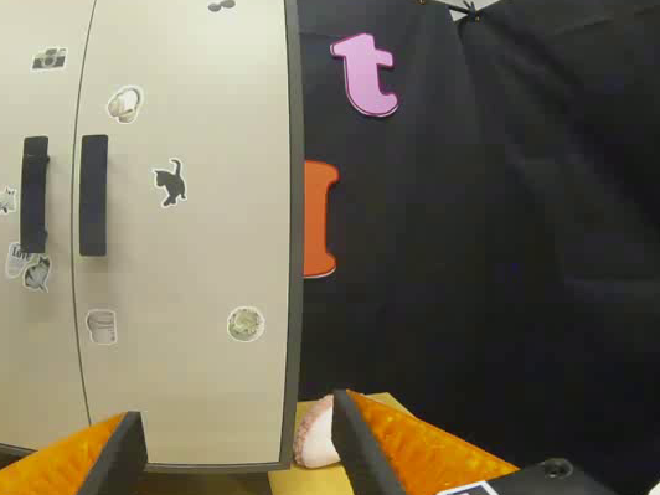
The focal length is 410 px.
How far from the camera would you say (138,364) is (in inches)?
17.06

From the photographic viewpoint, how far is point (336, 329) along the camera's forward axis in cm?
97.9

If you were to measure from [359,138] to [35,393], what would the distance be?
2.982ft

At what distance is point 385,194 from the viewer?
38.97 inches

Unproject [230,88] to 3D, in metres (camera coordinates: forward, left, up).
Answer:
(0.431, 0.111, 0.217)

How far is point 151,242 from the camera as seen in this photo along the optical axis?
423 millimetres

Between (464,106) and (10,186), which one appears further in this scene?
(464,106)

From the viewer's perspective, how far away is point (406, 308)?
3.397 feet

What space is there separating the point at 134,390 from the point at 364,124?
2.750 ft

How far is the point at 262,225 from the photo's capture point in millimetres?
457

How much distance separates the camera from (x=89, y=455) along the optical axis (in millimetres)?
95

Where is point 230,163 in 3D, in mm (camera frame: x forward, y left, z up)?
(439, 113, 111)

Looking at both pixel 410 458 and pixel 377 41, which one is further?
pixel 377 41

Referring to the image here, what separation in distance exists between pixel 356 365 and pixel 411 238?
39.6 cm

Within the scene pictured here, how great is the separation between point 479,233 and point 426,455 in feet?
3.52

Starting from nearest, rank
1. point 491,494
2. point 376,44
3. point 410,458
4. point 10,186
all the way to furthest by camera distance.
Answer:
point 491,494
point 410,458
point 10,186
point 376,44

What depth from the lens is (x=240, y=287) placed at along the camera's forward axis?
1.502 ft

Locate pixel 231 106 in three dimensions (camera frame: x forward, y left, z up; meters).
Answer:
(0.433, 0.110, 0.191)

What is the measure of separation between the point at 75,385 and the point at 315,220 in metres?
0.65

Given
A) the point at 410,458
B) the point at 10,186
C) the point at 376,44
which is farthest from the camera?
the point at 376,44

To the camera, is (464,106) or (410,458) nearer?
(410,458)

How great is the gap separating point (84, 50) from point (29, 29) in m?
0.11

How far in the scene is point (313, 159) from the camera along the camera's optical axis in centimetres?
92.3
